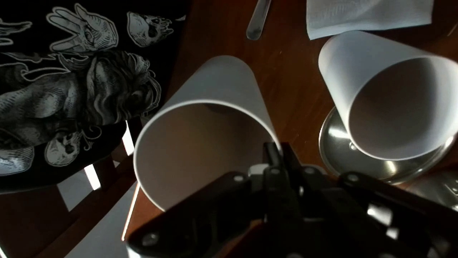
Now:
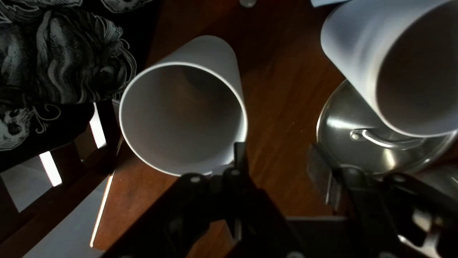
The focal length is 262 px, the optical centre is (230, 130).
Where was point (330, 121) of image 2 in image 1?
[331, 132]
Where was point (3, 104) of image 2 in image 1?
[62, 131]
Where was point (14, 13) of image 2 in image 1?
[71, 64]
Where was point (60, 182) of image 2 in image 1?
[99, 186]
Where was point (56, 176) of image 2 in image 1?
[96, 181]
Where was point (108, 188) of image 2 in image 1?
[138, 190]
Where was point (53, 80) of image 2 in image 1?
[97, 108]
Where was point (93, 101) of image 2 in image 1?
[126, 119]
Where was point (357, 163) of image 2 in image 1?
[358, 169]
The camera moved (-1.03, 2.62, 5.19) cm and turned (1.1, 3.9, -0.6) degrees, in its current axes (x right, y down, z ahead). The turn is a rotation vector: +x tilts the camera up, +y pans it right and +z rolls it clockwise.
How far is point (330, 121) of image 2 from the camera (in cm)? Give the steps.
In image 1: (331, 132)
Lens distortion: small
Corrected for the turn = (331, 132) rotated by (-1.1, -3.9, 0.6) degrees = (311, 138)
Disparity in x = 311 - 330 = -19 px
Pixels from centre = 311 - 230 = 81 px
Depth = (focal length × move right - pixels from centre × move ahead) / disparity = (262 × (-1.03) - 81 × 5.19) / (-19) = (-269.86 - 420.39) / (-19) = -690.25 / (-19) = 36.3 cm
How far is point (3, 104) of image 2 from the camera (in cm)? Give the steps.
In image 1: (62, 131)
Lens distortion: small
Corrected for the turn = (62, 131) rotated by (-1.1, -3.9, 0.6) degrees = (36, 134)
Disparity in x = 36 - 3 = 33 px
Pixels from centre = 36 - 230 = -194 px
Depth = (focal length × move right - pixels from centre × move ahead) / disparity = (262 × (-1.03) - (-194) × 5.19) / 33 = (-269.86 - (-1006.86)) / 33 = 737 / 33 = 22.3 cm
